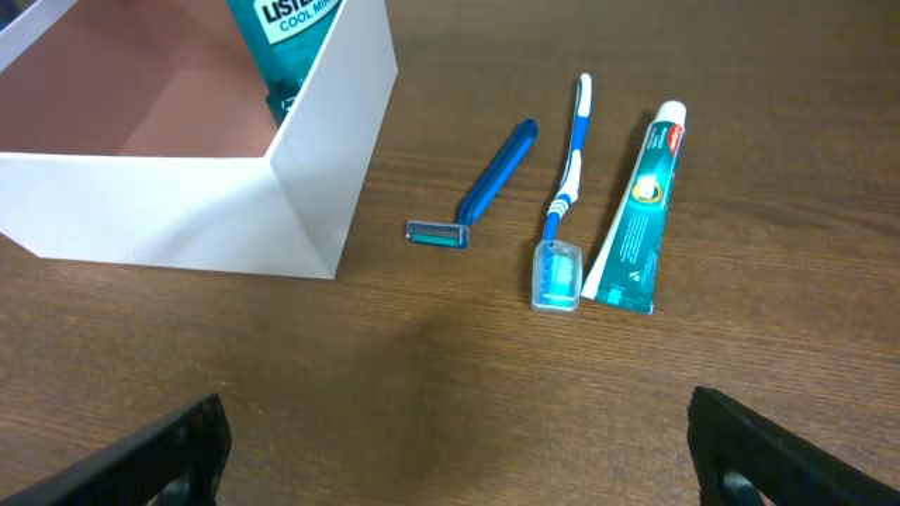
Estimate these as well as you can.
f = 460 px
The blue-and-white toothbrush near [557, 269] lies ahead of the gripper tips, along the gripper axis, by 5.4 inches.
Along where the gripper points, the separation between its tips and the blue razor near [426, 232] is 6.7 inches.
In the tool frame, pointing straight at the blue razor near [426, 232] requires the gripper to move down.
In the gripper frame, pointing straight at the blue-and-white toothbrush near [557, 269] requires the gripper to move down.
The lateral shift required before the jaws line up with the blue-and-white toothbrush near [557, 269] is 2.2 inches to the right.
